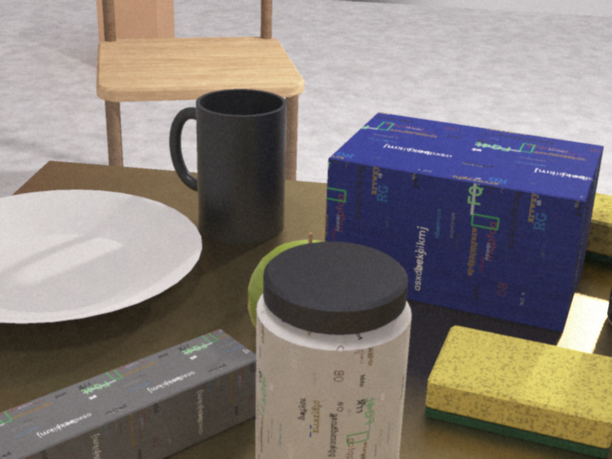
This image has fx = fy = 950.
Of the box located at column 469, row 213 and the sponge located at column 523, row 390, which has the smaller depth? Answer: The sponge.
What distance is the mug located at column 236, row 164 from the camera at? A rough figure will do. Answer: 29 in.
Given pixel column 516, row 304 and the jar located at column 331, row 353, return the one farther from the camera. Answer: Pixel column 516, row 304.
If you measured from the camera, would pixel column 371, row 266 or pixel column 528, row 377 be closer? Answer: Pixel column 371, row 266.
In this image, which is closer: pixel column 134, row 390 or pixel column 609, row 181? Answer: Pixel column 134, row 390.
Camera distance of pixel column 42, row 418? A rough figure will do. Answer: 19 in.
